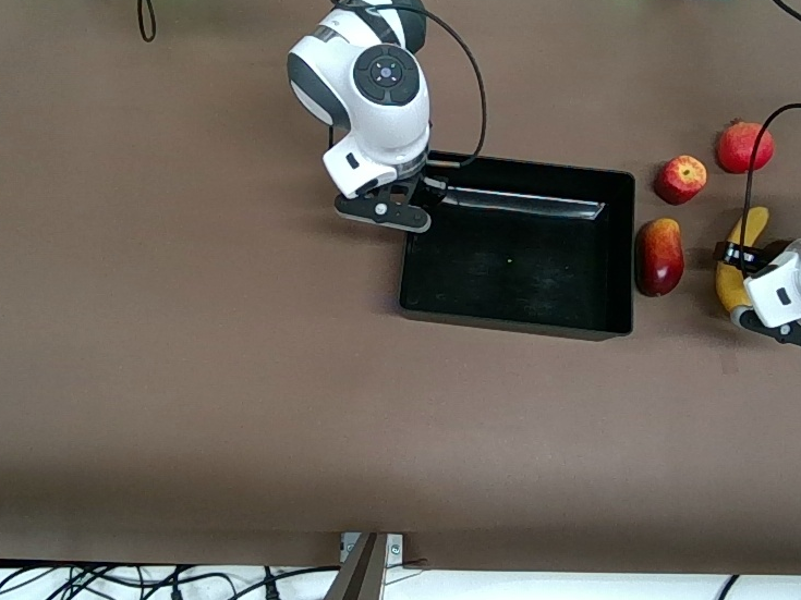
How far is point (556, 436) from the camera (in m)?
1.01
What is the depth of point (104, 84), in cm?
119.2
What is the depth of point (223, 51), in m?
1.21
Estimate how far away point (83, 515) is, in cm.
97.8
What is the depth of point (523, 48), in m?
1.21
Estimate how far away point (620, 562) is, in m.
0.96
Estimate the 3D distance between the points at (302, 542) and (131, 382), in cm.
33.5
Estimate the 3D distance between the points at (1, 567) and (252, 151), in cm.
68.6
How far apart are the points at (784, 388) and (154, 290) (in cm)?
94.3
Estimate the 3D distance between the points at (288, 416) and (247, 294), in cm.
19.2
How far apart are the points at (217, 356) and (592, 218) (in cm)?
61.2
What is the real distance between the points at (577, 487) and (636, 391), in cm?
16.3
